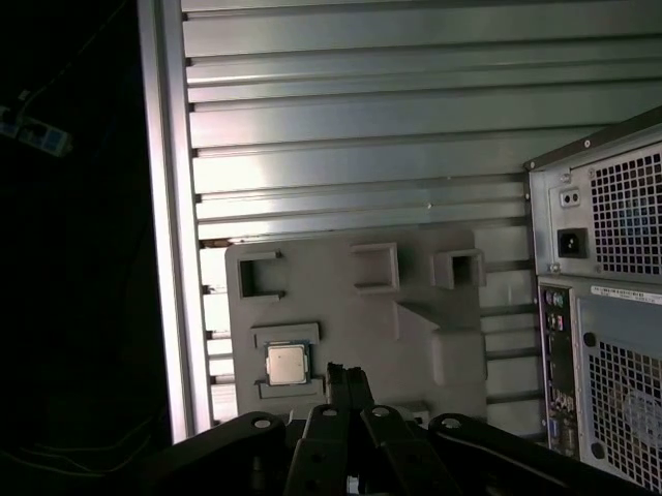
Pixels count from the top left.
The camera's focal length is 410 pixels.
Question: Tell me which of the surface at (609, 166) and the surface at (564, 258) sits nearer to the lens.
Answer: surface at (609, 166)

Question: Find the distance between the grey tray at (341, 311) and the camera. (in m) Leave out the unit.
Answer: 0.355

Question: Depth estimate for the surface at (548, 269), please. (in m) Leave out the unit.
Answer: 0.356

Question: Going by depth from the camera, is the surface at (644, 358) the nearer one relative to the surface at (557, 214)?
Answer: yes

